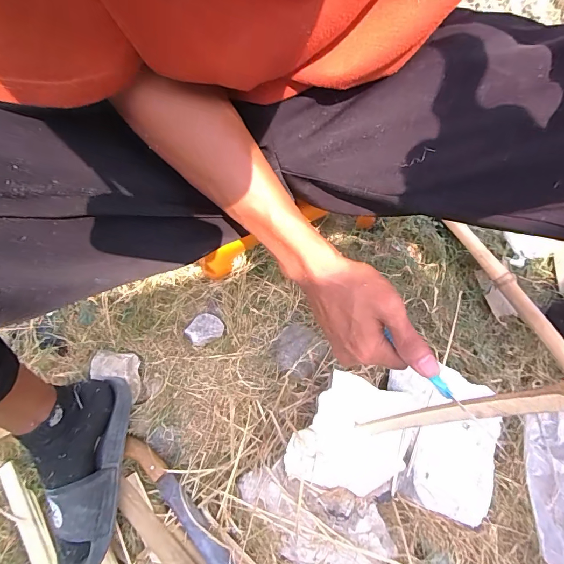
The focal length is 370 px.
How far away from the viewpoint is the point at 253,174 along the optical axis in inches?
11.41

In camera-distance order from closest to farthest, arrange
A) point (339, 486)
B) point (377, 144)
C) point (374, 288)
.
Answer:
point (374, 288) < point (377, 144) < point (339, 486)

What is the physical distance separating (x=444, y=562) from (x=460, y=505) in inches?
5.06

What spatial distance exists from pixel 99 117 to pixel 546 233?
14.47 inches

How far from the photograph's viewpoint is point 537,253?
2.070 feet

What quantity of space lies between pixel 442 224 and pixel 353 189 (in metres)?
0.376

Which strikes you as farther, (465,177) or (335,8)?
(465,177)

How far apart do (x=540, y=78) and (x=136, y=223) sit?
1.089 ft

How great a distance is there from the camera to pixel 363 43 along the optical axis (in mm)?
266

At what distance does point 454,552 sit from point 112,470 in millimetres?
500

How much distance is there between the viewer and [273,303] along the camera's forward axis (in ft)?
2.079

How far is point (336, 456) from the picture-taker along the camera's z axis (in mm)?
469

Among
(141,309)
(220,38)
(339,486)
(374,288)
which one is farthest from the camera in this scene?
(141,309)

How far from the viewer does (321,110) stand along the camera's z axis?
0.334 meters

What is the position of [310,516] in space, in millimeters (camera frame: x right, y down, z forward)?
(35, 295, 468)

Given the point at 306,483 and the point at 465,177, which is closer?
the point at 465,177

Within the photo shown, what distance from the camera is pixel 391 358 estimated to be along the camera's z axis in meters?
0.303

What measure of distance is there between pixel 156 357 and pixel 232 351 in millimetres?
126

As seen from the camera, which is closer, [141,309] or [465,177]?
[465,177]

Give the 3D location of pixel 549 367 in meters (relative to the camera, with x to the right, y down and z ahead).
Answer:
(0.429, 0.138, 0.599)

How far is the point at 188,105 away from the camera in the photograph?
0.270m

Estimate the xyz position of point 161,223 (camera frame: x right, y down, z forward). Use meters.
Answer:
(-0.111, -0.054, 0.343)

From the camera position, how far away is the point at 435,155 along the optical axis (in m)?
0.306
